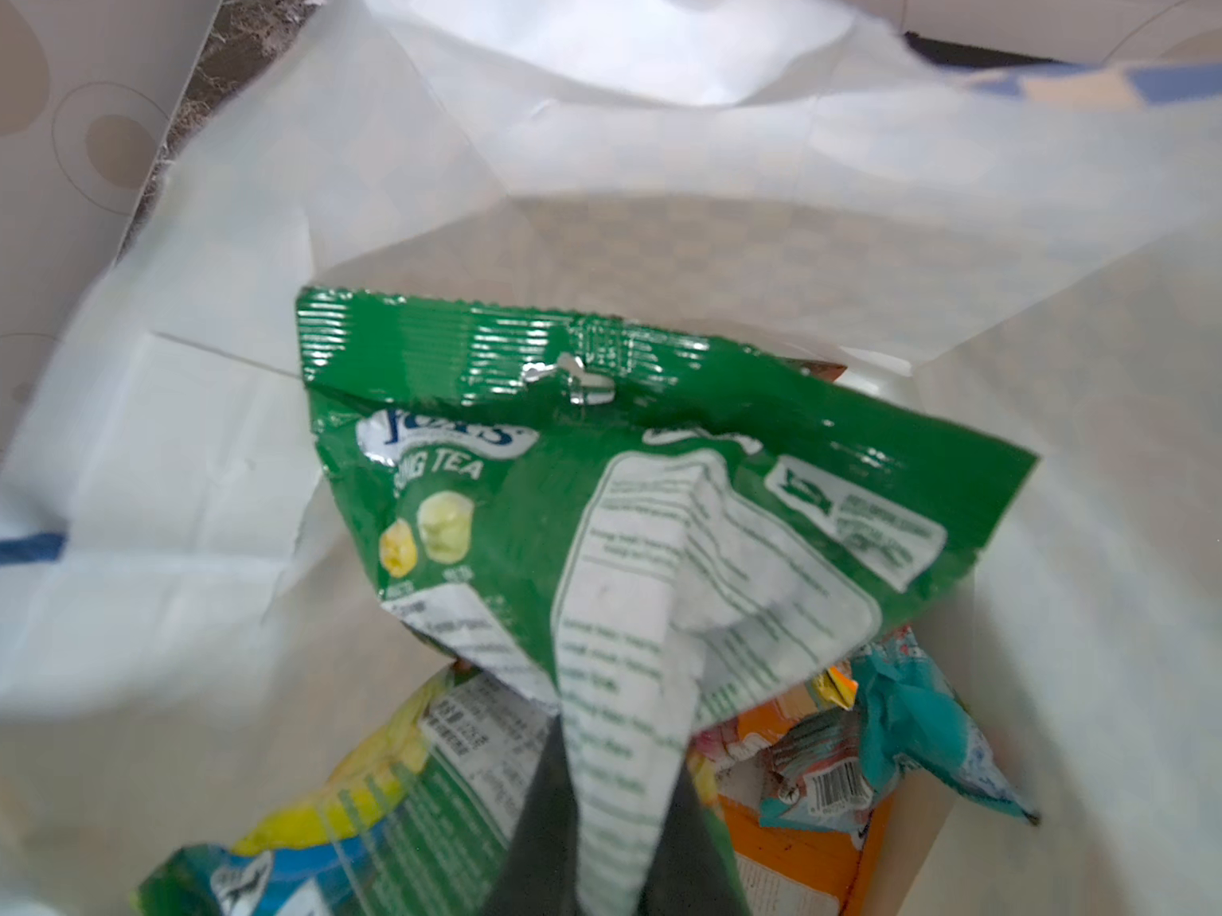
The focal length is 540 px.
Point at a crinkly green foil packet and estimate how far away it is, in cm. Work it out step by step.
Position in the image: (595, 457)
Opposite edges: (423, 299), (806, 677)
Span in the image = √((806 − 423)² + (677 − 299)²) = 538 px
Physical span ≈ 9.1 cm
Distance from the camera = focal length × physical span / span in the image = 540 × 9.1 / 538 = 9.1 cm
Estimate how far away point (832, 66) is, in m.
0.09
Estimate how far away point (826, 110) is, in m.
0.10
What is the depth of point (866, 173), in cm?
11.5
